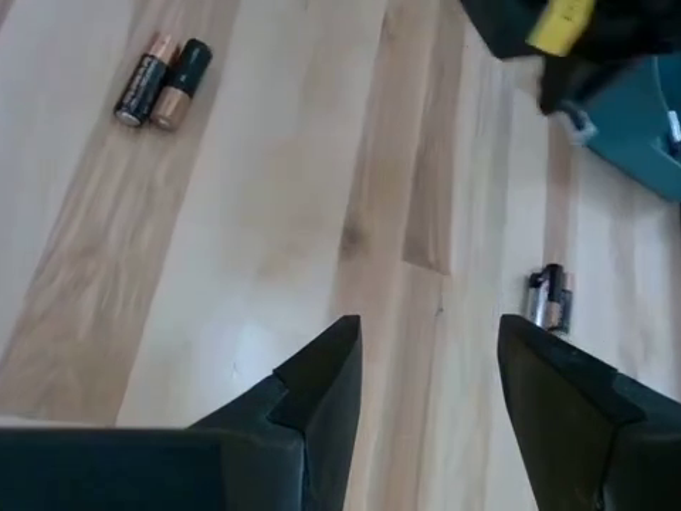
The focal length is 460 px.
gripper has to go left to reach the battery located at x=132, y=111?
yes
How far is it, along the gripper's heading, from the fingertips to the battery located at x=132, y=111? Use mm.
125
